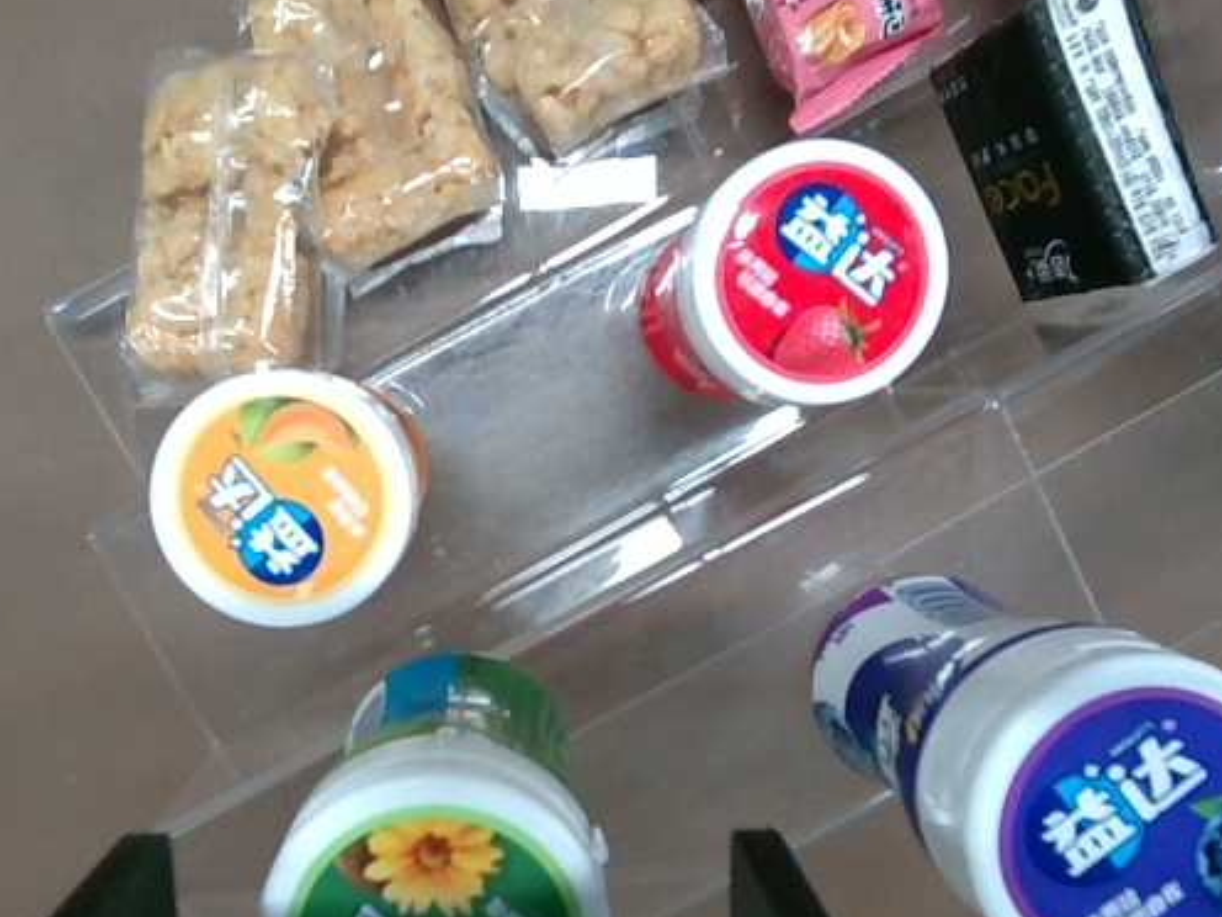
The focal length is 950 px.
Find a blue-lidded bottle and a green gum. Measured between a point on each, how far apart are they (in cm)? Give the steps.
Blue-lidded bottle: at (1090, 772), depth ≈ 14.3 cm
Green gum: at (437, 908), depth ≈ 14.2 cm
Gap across the image ≈ 10.1 cm
Depth gap = 14.3 - 14.2 = 0.1 cm
Straight-line distance = sqrt(gap across the image^2 + depth gap^2) = sqrt(10.1^2 + 0.1^2) = 10.1 cm
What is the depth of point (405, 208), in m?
0.30
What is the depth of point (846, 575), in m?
0.23
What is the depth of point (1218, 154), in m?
0.36
